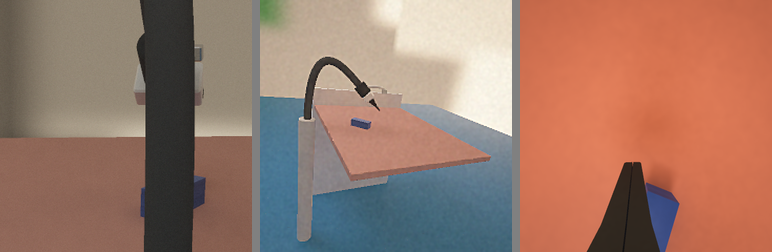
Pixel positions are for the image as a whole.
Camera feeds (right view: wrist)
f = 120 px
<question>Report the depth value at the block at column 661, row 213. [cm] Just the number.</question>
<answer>15.6</answer>
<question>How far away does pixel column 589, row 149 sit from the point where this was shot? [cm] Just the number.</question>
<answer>20.6</answer>
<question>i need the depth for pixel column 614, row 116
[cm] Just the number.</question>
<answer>21.8</answer>
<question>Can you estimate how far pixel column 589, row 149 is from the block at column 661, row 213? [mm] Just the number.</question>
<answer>144</answer>
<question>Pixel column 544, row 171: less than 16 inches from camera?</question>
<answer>Yep.</answer>
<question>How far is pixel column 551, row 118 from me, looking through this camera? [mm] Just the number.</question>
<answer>212</answer>
